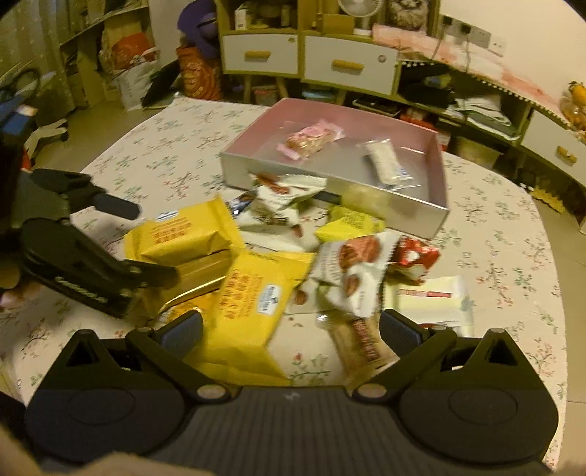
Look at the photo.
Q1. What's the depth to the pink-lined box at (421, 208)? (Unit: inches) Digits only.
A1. 9.7

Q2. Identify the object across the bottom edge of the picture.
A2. It is a black robotic gripper.

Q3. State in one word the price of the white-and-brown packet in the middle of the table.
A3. Unknown

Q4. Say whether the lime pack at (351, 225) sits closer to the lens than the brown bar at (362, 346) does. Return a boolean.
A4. False

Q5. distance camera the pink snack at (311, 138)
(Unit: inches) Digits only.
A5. 13.6

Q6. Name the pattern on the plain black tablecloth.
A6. It's actually pale with a floral pattern.

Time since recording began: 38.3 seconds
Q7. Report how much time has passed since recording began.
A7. 38.3 seconds have passed since recording began.

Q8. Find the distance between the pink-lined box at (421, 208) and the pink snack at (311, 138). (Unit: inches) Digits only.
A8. 7.0

